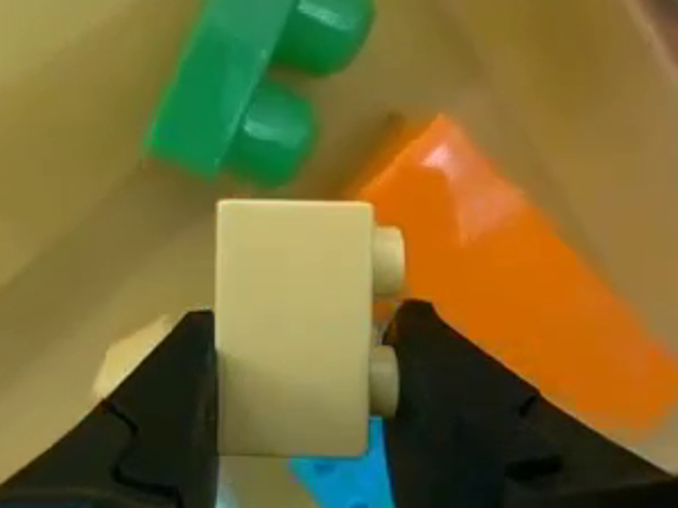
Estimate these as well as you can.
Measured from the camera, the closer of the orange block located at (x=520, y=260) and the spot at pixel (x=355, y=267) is the spot at pixel (x=355, y=267).
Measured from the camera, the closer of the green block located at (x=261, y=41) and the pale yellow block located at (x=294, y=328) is the pale yellow block.
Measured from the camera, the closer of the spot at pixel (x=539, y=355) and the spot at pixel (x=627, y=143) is the spot at pixel (x=539, y=355).
